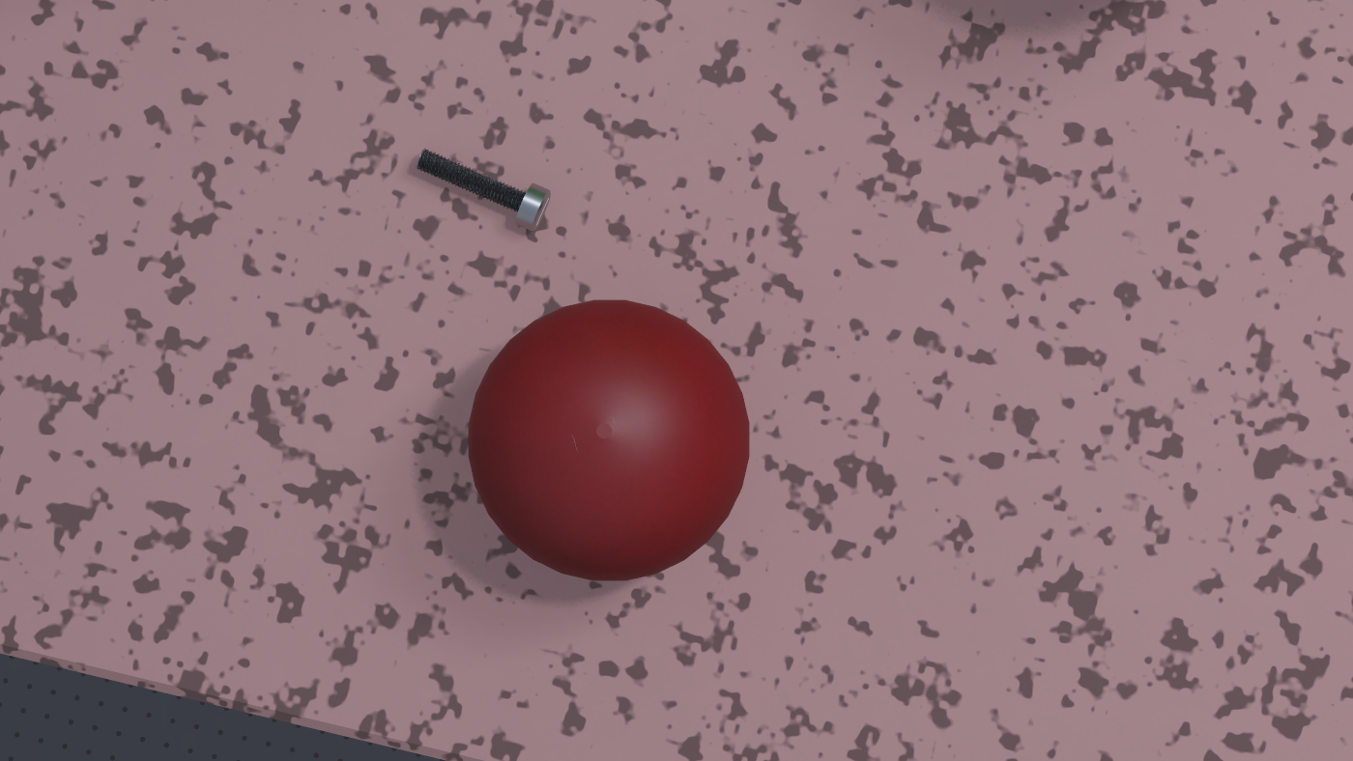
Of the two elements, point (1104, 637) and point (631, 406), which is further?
point (1104, 637)

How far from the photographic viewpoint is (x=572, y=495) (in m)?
0.506

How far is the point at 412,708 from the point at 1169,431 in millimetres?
170

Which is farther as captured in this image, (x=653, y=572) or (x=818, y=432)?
(x=818, y=432)

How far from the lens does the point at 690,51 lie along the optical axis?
56.8 cm

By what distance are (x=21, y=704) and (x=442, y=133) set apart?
2.798 feet

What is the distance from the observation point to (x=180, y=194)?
0.566 m

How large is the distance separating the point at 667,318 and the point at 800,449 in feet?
0.174

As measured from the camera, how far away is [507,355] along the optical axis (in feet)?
1.710

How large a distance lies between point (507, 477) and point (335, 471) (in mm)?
62

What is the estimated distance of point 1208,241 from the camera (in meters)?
0.563

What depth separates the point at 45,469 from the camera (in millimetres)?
561

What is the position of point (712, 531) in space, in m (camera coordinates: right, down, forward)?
(0.007, 0.030, 0.525)

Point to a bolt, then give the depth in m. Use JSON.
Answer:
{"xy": [489, 188], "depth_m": 0.559}

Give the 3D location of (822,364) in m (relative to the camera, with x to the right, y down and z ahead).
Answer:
(0.031, -0.003, 0.561)

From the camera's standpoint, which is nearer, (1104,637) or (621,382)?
(621,382)

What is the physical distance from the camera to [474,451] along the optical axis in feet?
1.712

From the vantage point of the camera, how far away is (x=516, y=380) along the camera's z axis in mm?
513
